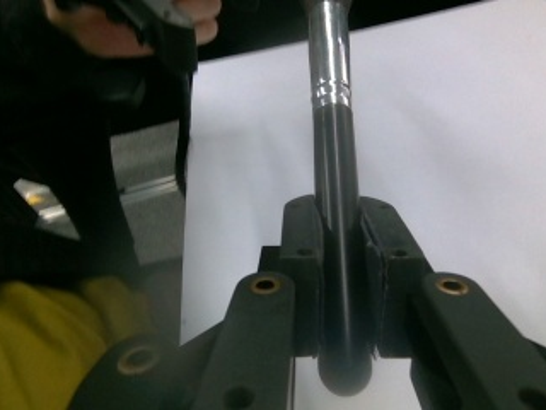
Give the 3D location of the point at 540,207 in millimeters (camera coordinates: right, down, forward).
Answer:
(185, 2, 240)

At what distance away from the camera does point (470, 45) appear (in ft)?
1.38

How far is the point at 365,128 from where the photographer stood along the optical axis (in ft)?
1.13

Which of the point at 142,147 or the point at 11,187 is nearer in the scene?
the point at 11,187

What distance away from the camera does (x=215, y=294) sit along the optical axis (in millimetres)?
248

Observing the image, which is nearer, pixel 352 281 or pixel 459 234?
pixel 352 281

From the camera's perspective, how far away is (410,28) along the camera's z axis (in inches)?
19.38

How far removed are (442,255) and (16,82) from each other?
37.1 centimetres

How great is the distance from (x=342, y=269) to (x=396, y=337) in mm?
19

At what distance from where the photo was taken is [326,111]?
90 mm

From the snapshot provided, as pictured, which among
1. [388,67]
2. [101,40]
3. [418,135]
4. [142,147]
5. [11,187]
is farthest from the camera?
[142,147]

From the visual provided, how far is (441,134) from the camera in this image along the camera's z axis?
316mm

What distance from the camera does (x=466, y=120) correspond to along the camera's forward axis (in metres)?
0.32

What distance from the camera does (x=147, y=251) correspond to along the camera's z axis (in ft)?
4.17

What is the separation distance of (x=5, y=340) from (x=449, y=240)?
31.8 centimetres

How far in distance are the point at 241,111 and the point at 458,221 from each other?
260mm

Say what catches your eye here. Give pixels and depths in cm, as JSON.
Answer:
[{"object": "black handle", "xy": [335, 128], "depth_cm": 8.9}]

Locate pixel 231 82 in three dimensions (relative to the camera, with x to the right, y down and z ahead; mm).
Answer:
(-52, -155, 475)
